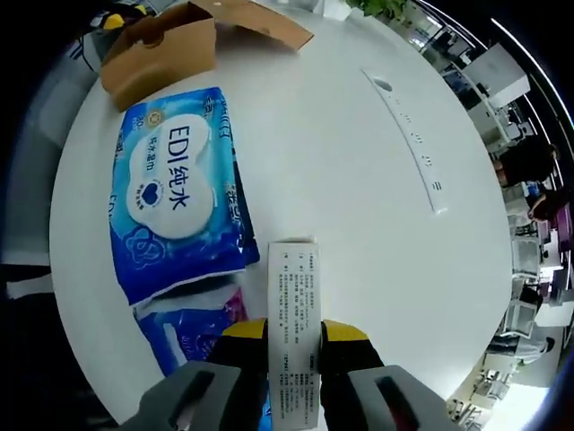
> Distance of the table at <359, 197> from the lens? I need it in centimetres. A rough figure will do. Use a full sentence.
The distance from the camera to the table at <359, 197> is 19 centimetres.
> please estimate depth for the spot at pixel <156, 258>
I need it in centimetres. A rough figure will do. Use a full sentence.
The spot at pixel <156, 258> is at a depth of 10 centimetres.
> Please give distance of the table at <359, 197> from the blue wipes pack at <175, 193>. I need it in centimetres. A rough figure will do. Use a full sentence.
The distance from the table at <359, 197> to the blue wipes pack at <175, 193> is 17 centimetres.
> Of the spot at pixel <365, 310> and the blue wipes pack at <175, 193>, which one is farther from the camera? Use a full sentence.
From the camera's viewpoint, the farther of the blue wipes pack at <175, 193> and the spot at pixel <365, 310> is the spot at pixel <365, 310>.
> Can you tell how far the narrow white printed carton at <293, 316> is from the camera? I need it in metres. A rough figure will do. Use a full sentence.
The distance between the lens and the narrow white printed carton at <293, 316> is 0.09 metres.
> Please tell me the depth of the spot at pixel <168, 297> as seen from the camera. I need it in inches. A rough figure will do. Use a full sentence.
Looking through the camera, the spot at pixel <168, 297> is about 4 inches away.
